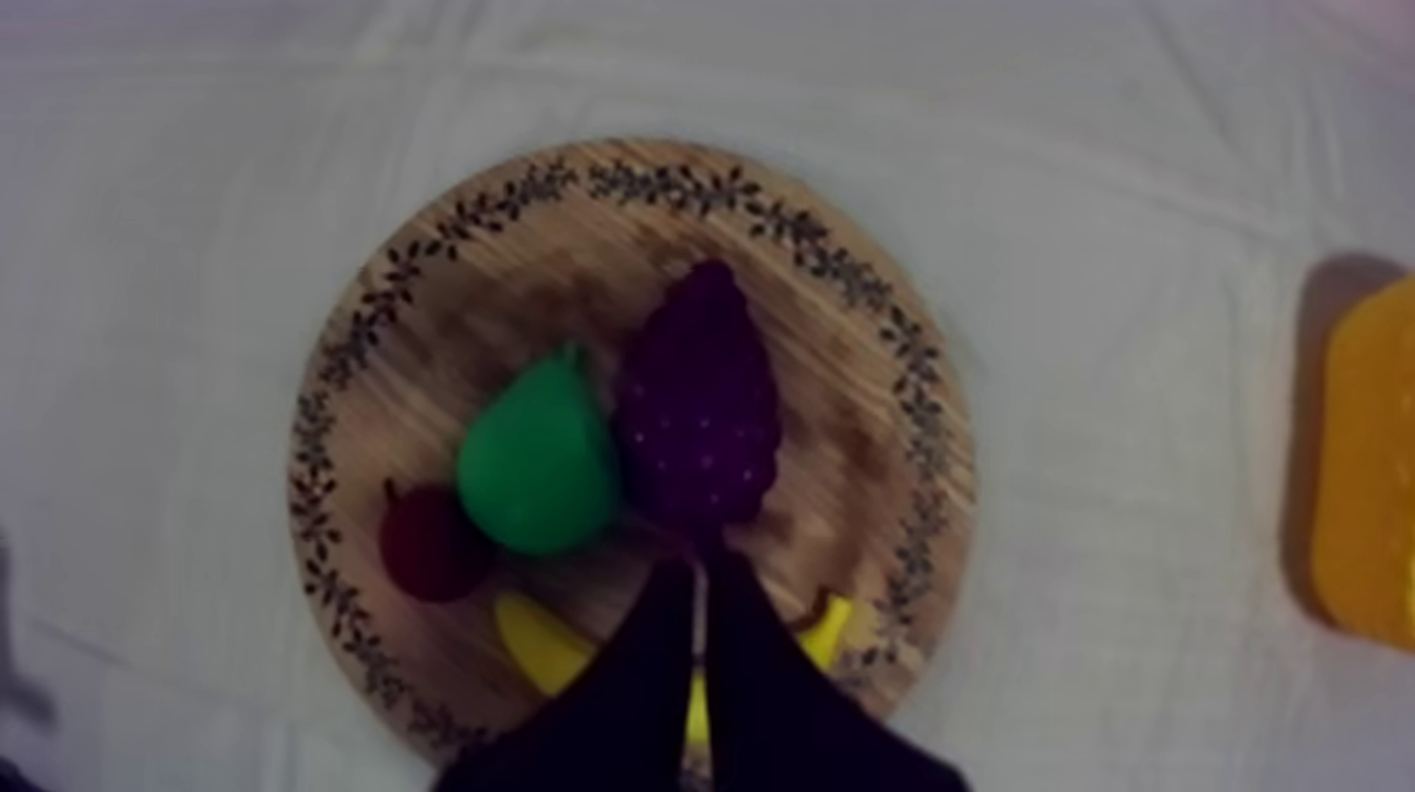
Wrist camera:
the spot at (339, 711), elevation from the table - 0.00 m.
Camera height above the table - 0.35 m.
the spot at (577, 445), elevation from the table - 0.05 m.
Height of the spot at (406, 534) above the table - 0.04 m.
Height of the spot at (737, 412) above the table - 0.05 m.
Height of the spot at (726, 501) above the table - 0.05 m.
